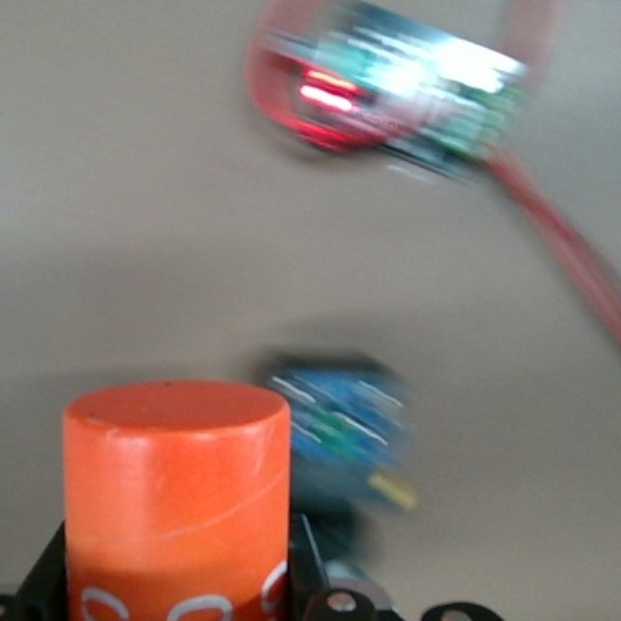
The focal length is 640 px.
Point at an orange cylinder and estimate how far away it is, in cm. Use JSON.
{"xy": [174, 465], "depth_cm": 10.8}
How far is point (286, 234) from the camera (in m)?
0.192
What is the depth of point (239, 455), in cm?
11.2
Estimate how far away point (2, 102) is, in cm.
18.5
